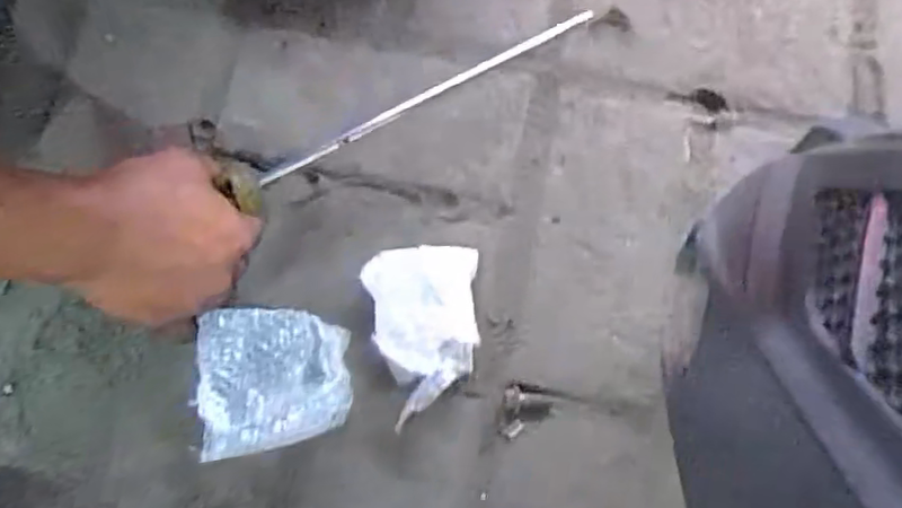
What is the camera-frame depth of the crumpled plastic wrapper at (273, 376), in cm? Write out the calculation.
Edges: (195, 387), (352, 387)
True size across the view: about 8.9 cm
Size in pixels = 352 - 195 = 157 px
Focal length: about 740 px
Depth = focal length * true size / size in pixels = 740 * 8.9 / 157 = 41.9 cm
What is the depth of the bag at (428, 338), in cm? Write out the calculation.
Edges: (394, 248), (424, 409)
True size across the view: about 9.7 cm
Size in pixels = sqrt((424 - 394)^2 + (409 - 248)^2) = 164 px
Depth = focal length * true size / size in pixels = 740 * 9.7 / 164 = 43.8 cm
